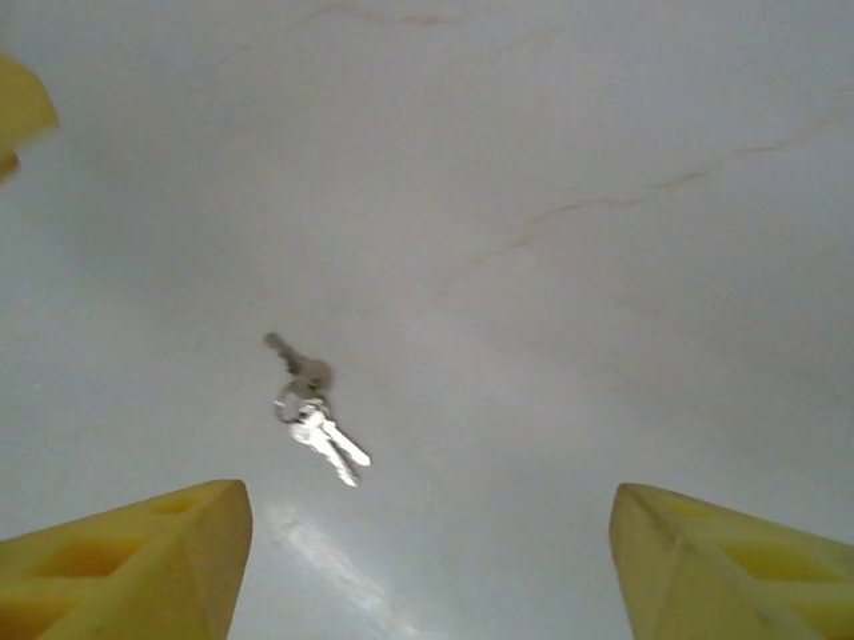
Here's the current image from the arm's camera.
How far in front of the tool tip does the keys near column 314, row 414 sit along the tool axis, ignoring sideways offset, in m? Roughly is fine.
The axial distance from the jaws to the keys near column 314, row 414 is 0.11 m.
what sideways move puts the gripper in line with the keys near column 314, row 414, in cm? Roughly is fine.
The lateral move that lines the hand up with the keys near column 314, row 414 is 5 cm to the left.
